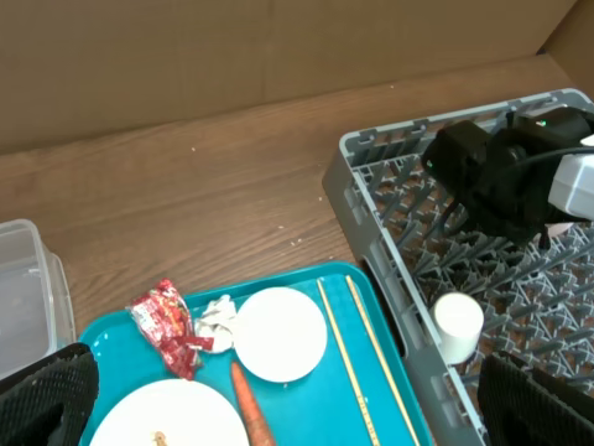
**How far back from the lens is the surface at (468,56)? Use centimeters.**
85.2 cm

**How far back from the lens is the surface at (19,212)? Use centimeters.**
60.0 cm

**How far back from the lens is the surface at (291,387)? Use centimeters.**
52.6 cm

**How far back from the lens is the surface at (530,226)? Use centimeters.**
37.4 cm

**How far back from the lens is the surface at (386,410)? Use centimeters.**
52.7 cm

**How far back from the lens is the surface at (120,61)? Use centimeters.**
58.0 cm

